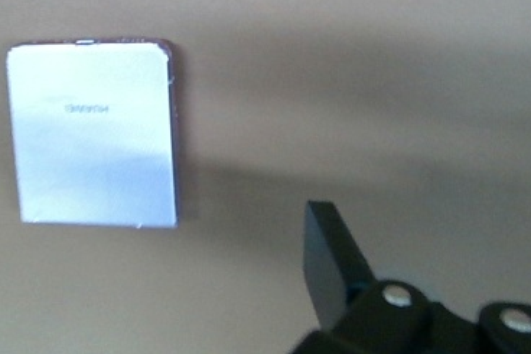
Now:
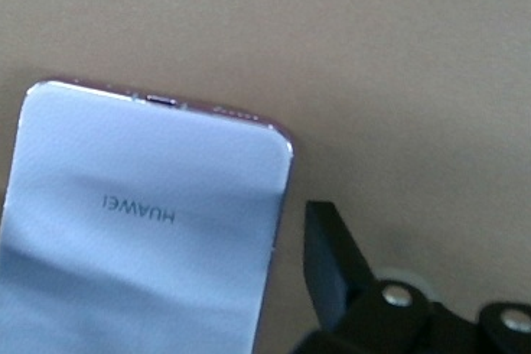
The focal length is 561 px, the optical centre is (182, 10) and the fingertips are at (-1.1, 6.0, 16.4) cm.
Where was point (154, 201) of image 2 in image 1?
[94, 102]
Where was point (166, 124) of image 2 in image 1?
[90, 56]
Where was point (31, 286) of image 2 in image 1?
[39, 165]
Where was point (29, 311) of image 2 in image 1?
[42, 179]
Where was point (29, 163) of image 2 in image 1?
[18, 96]
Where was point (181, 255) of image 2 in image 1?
[117, 129]
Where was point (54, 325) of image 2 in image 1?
[58, 184]
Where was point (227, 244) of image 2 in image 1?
[142, 118]
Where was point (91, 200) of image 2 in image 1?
[59, 109]
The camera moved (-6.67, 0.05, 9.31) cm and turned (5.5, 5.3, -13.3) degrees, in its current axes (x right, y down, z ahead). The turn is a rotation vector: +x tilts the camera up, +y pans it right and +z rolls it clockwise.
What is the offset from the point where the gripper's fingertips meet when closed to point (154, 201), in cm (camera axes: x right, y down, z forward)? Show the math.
Match in image 1: (94, 102)
Lens distortion: small
With the camera's turn undone = (94, 102) rotated by (-5.5, -5.3, 13.3) degrees = (12, 130)
Parallax in x = 12 - 154 = -142 px
Pixels from centre = 12 - 182 = -170 px
Depth = (focal length * move right - pixels from centre * move ahead) / parallax = (561 * (-6.67) - (-170) * 9.31) / (-142) = (-3741.87 - (-1582.7)) / (-142) = -2159.17 / (-142) = 15.2 cm
Right of the camera = (x - centre x) * depth / focal length = (154 - 182) * 15.2 / 561 = -0.8 cm
Down from the camera = (y - centre y) * depth / focal length = (201 - 10) * 15.2 / 561 = 5.2 cm
From the fingertips = (right, down, depth) - fingertips = (-0.8, 5.2, 15.2) - (-1.1, 6.0, 16.4) = (0.3, -0.8, -1.2) cm
Between the fingers? yes
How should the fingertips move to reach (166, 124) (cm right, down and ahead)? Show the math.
Match in image 1: (90, 56)
Lens distortion: small
With the camera's turn undone = (90, 56) rotated by (-5.5, -5.3, 13.3) degrees = (20, 82)
Parallax in x = 20 - 166 = -146 px
Pixels from centre = 20 - 182 = -162 px
Depth = (focal length * move right - pixels from centre * move ahead) / parallax = (561 * (-6.67) - (-162) * 9.31) / (-146) = (-3741.87 - (-1508.22)) / (-146) = -2233.65 / (-146) = 15.3 cm
Right of the camera = (x - centre x) * depth / focal length = (166 - 182) * 15.3 / 561 = -0.4 cm
Down from the camera = (y - centre y) * depth / focal length = (124 - 10) * 15.3 / 561 = 3.1 cm
From the fingertips = (right, down, depth) - fingertips = (-0.4, 3.1, 15.3) - (-1.1, 6.0, 16.4) = (0.7, -2.9, -1.1) cm
Between the fingers? no
